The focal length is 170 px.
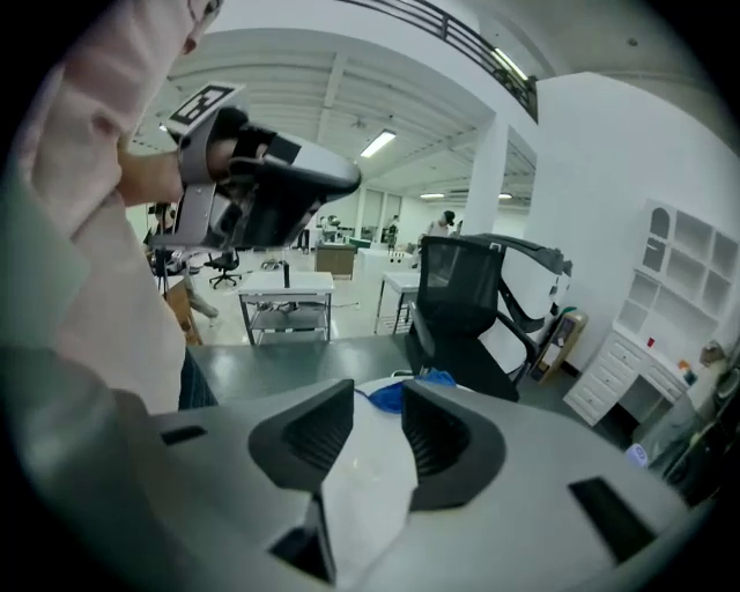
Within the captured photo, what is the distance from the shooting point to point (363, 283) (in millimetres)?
3535

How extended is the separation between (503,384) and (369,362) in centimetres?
90.8

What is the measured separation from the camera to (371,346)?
1.453m

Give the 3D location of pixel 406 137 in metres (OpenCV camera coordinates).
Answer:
(0.467, -2.595, 2.282)

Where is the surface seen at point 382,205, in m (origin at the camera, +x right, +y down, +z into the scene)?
(0.117, -2.592, 4.769)

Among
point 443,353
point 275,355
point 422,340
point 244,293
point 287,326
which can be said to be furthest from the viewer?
point 287,326

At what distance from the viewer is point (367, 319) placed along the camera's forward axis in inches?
89.95

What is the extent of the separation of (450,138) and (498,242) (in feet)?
7.944

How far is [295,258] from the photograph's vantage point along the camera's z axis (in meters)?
4.529

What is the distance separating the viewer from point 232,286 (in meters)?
2.507

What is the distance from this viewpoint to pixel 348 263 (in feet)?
11.261

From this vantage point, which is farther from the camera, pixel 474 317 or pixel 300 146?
pixel 474 317

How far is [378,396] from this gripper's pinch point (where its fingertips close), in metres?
0.262

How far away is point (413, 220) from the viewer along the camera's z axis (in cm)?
483.5

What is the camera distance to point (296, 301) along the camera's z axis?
3.869 feet

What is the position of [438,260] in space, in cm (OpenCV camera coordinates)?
(30.3, -16.4, 83.4)

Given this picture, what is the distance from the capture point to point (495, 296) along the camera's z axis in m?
0.840

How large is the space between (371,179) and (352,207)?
98.6cm

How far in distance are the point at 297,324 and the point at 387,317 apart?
1.231 meters

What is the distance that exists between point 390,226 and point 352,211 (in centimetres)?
123.0

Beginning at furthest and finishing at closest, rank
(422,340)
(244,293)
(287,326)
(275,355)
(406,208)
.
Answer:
(406,208) > (287,326) > (275,355) > (244,293) > (422,340)

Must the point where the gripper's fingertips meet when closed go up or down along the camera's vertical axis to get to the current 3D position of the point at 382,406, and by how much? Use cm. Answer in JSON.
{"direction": "down", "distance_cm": 16.3}

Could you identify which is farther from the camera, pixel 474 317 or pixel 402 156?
pixel 402 156

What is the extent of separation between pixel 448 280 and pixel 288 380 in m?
1.137

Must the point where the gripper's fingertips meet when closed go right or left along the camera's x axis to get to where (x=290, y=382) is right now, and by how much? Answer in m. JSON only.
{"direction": "left", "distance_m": 0.557}

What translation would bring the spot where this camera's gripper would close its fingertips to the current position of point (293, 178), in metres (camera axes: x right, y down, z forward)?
(-0.058, -0.141, 0.004)

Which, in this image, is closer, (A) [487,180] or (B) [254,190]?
(B) [254,190]
